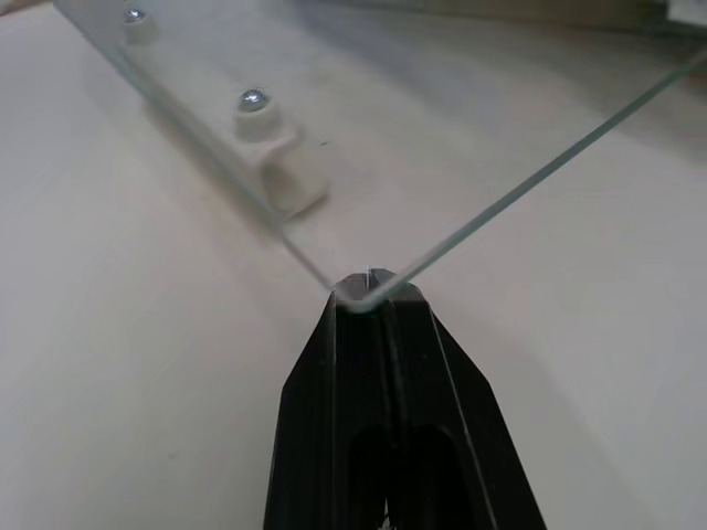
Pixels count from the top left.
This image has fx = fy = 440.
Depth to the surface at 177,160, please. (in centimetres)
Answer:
16.4cm
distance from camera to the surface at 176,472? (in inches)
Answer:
3.7in
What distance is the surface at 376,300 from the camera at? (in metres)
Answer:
0.077m
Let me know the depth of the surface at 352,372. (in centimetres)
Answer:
6.4cm
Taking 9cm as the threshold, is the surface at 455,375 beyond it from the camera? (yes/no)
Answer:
no
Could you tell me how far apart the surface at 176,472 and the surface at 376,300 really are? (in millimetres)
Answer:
61mm
